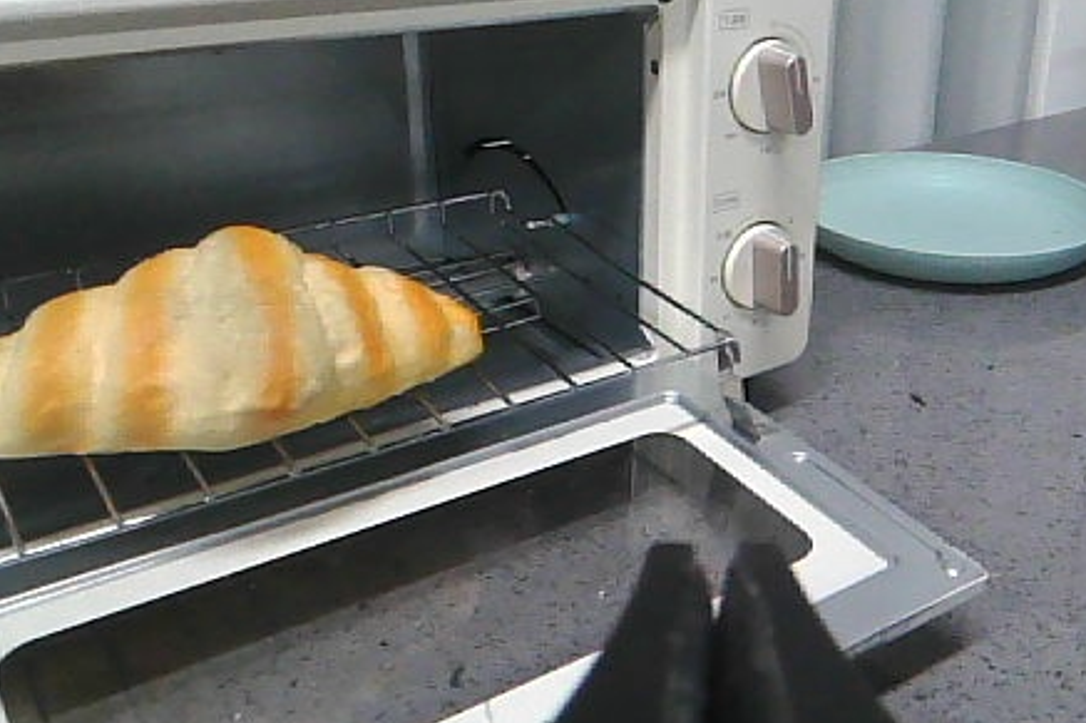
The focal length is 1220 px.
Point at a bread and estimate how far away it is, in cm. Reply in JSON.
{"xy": [242, 339], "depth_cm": 33.1}
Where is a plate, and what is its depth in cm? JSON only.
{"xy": [915, 214], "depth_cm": 73.8}
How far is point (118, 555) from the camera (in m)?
0.36
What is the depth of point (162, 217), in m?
0.53
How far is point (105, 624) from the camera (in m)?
0.37
